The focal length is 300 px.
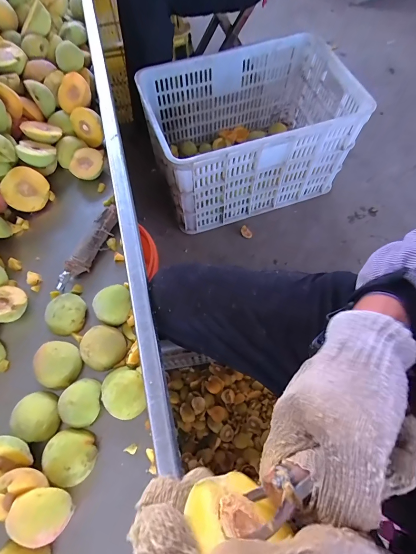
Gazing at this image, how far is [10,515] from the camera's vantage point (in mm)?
293

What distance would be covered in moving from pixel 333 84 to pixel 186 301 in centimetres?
86.3

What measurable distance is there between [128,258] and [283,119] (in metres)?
1.062

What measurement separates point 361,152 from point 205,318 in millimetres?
1034

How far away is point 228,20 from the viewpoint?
1.111 meters

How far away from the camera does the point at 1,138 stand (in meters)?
0.433

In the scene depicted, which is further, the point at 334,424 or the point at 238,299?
the point at 238,299

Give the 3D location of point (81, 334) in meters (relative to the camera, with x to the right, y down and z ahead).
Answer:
(-0.171, 0.078, 0.411)

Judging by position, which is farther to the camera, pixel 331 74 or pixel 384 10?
pixel 384 10

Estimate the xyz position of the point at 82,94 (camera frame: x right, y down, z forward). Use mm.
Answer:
(-210, -306, 508)

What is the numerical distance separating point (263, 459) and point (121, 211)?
13.65 inches

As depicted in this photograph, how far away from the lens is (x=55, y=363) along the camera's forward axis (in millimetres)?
368

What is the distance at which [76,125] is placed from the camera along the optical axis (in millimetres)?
522

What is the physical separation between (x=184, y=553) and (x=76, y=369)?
298mm

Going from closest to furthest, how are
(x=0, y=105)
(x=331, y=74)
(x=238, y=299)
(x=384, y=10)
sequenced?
(x=238, y=299)
(x=0, y=105)
(x=331, y=74)
(x=384, y=10)

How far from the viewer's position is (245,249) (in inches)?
36.67

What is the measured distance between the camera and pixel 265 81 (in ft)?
3.288

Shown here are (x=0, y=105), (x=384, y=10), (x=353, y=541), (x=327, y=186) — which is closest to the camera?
(x=353, y=541)

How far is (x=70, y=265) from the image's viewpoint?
418mm

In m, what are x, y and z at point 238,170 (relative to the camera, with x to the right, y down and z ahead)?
(0.079, -0.275, 0.784)

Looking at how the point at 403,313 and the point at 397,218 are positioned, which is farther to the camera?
the point at 397,218

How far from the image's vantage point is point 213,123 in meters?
1.063

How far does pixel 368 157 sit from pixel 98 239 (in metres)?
1.039
